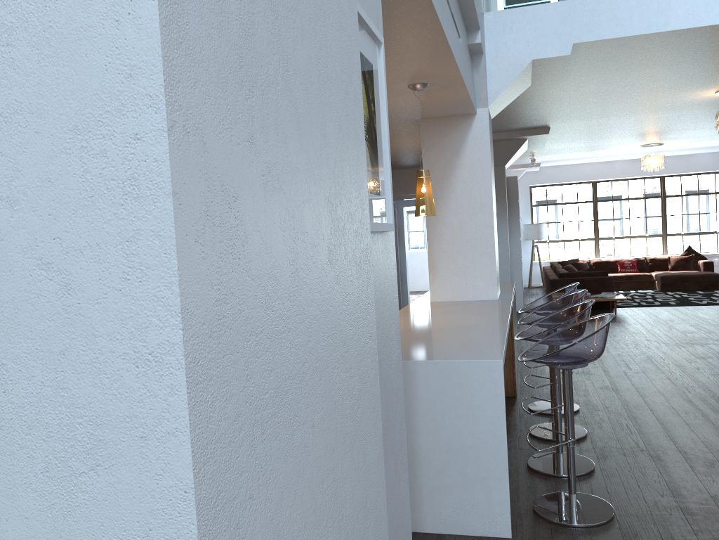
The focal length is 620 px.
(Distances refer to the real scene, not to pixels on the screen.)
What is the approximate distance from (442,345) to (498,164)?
24.9ft

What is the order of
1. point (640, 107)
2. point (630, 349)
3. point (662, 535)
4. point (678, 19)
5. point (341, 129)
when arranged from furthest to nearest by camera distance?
point (640, 107) > point (630, 349) > point (678, 19) > point (662, 535) > point (341, 129)

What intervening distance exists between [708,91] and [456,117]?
399cm

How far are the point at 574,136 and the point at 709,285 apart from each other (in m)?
4.70

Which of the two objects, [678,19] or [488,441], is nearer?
[488,441]

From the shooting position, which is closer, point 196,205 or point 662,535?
point 196,205

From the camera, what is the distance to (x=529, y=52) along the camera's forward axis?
530cm

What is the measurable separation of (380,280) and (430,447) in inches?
69.1

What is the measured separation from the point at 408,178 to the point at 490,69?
13.8 feet

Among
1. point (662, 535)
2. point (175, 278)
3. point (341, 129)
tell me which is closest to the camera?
point (175, 278)

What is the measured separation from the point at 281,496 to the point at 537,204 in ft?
53.0

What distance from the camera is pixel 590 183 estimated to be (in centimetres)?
1561

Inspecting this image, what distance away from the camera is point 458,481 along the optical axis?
3.02 metres

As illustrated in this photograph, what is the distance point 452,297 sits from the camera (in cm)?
560

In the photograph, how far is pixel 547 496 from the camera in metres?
3.39

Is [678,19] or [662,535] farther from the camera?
[678,19]

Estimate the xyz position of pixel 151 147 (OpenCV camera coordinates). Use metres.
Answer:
(-0.15, -0.09, 0.45)

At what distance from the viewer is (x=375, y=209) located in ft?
4.82

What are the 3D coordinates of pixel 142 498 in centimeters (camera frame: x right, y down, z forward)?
(-17, 17, 47)

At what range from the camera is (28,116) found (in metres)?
0.48

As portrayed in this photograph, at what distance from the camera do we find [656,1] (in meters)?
5.03

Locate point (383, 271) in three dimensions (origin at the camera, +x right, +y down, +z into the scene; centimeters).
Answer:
(6, 0, 157)

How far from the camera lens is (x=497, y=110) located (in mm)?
5888
